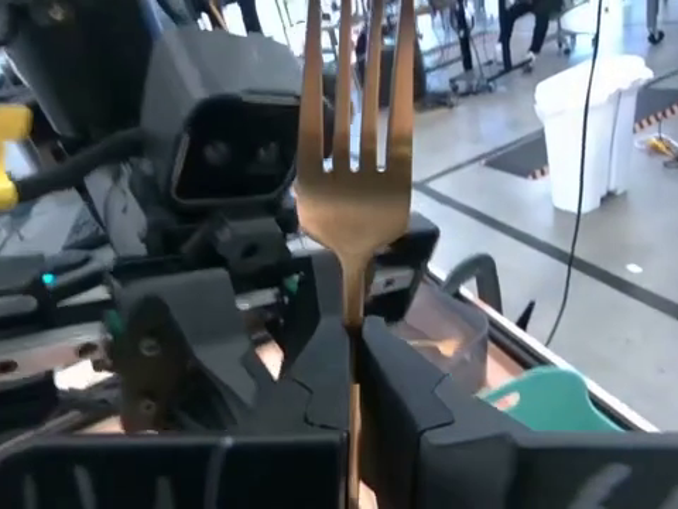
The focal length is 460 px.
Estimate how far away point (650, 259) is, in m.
1.798
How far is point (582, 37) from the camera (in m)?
4.050
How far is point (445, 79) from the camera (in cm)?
442.4
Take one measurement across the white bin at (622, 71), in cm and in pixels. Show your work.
True span ≈ 63.0 cm
Opposite edges: (588, 61), (612, 193)
Apparent span = √((612 - 588)² + (193 - 61)²) = 134 px
